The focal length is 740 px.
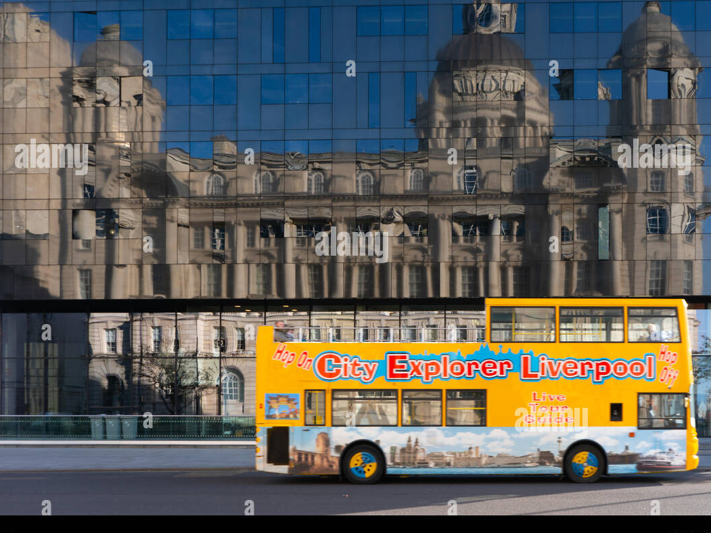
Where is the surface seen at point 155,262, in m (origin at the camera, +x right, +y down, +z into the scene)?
(-8.60, -0.19, 31.65)

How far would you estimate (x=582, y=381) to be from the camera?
16.7 meters

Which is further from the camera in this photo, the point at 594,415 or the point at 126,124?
the point at 126,124

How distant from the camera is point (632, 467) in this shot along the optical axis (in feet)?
54.9

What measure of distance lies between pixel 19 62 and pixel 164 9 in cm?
674

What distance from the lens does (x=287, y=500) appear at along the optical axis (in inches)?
575

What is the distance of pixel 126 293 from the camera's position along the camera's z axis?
104ft

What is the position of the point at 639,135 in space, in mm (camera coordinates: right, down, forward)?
(11699, -5388, 30434)

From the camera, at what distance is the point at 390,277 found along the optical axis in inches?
1219

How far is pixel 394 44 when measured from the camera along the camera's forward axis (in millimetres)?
31408

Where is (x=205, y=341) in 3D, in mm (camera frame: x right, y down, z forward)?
(-6637, 3350, 32580)

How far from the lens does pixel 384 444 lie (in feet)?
55.6

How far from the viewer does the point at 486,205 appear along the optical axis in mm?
30848

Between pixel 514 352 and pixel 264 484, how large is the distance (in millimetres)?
6701

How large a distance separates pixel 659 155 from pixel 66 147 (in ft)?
82.5

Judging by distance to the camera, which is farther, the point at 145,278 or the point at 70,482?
the point at 145,278

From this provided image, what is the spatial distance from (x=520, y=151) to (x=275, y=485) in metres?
18.9

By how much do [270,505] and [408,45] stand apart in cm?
2256

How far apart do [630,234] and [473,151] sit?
7.33 metres

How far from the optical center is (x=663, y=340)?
16749mm
